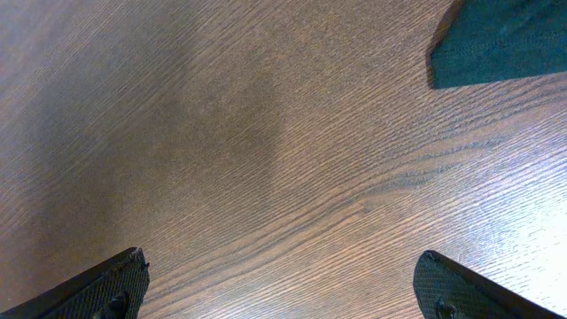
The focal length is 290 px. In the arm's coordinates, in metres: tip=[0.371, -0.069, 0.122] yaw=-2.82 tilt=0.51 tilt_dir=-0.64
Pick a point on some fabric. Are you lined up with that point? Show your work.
Fabric: at (502, 43)
Where the gripper would land: (333, 200)
Offset right in the picture ≈ 0.106 m
Offset up in the picture ≈ 0.107 m
Picture right, in the arm's axes = (cos(yaw), sin(yaw)) = (cos(-2.82), sin(-2.82)) = (-0.949, -0.316)
Picture up, in the arm's axes = (-sin(yaw), cos(yaw)) = (0.316, -0.949)
Move = offset right · picture right + offset up · picture up = 0.106 · (-0.949, -0.316) + 0.107 · (0.316, -0.949) = (-0.067, -0.135) m
Goal = tip + move = (0.371, -0.069) + (-0.067, -0.135) = (0.304, -0.204) m
Length of the move = √((-0.067)² + (-0.135)²) = 0.151 m
Lined up (within 0.02 m)? 0.151 ≥ 0.02, so no
